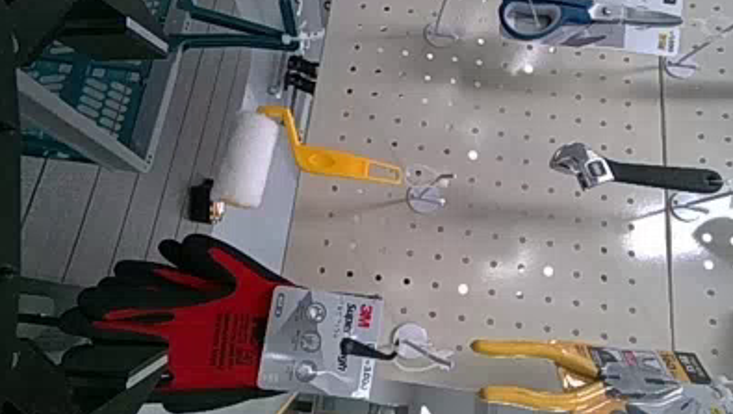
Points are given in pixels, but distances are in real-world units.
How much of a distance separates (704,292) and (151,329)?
518mm

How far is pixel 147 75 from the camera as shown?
1.176ft

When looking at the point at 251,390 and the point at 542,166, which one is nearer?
the point at 251,390

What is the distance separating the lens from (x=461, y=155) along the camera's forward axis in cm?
43.9

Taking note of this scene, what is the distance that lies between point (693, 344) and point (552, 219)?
7.10 inches

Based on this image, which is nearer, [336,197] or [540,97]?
[336,197]

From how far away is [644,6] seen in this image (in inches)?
15.28

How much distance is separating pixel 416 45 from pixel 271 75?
1.219 metres

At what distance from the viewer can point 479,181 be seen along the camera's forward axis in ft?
1.420

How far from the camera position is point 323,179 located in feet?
1.413

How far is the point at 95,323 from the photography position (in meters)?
0.297

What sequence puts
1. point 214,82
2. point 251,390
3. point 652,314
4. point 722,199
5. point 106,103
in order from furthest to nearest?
point 214,82 > point 722,199 > point 652,314 > point 106,103 > point 251,390

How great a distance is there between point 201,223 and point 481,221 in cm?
61.0

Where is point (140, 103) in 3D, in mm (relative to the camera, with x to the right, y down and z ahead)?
(-200, -92, 351)

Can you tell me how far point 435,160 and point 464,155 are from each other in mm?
33

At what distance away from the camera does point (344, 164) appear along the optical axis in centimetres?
34.5

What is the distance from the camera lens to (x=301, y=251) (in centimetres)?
41.2

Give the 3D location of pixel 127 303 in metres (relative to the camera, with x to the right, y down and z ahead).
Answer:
(-0.180, 0.073, 0.299)

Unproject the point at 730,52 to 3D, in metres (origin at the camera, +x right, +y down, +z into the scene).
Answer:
(0.430, -0.183, 0.474)

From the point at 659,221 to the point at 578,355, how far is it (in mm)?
206

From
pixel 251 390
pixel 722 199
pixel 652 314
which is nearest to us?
pixel 251 390

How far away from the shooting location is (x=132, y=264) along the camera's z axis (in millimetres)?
318

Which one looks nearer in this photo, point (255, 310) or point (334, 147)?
point (255, 310)
